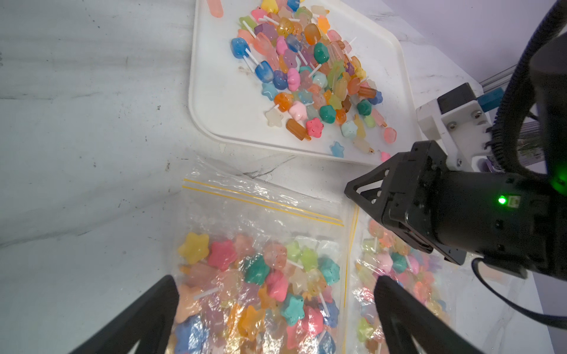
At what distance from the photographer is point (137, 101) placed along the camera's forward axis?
0.172m

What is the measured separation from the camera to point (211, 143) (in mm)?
193

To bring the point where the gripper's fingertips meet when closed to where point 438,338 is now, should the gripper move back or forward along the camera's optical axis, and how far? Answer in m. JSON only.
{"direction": "back", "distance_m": 0.035}

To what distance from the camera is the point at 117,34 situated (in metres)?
0.177

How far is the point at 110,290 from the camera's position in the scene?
137 mm

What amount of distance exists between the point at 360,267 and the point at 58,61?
339 millimetres

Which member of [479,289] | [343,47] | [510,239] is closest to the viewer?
[510,239]

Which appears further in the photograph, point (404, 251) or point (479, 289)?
point (479, 289)

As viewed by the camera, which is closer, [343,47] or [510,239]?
[510,239]

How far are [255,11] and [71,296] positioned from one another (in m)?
0.311

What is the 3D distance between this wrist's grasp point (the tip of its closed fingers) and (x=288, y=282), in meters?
0.100

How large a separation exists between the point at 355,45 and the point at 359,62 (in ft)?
0.155

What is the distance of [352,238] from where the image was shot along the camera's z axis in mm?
245

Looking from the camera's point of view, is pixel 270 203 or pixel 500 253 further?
pixel 270 203

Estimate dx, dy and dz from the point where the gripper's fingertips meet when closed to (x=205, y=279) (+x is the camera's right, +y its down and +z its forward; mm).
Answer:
(-57, 26, 60)

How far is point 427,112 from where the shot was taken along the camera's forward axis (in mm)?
201

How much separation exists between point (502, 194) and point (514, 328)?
469 mm

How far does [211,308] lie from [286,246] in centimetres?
8.1

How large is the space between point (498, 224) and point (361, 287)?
0.150 meters

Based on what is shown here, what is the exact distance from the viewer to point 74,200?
13.9 centimetres

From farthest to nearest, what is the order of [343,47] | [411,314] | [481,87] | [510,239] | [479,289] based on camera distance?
1. [481,87]
2. [479,289]
3. [343,47]
4. [510,239]
5. [411,314]

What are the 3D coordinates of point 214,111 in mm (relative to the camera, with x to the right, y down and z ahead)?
(-64, -59, 199)

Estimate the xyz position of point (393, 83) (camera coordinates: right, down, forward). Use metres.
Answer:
(0.218, -0.162, 0.377)

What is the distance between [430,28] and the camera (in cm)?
52.4

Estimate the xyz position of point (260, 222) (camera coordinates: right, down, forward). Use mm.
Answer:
(-18, 43, 193)

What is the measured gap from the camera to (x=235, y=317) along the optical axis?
0.157m

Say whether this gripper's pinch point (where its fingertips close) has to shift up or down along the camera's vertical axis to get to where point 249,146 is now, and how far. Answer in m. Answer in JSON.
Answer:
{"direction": "up", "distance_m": 0.077}
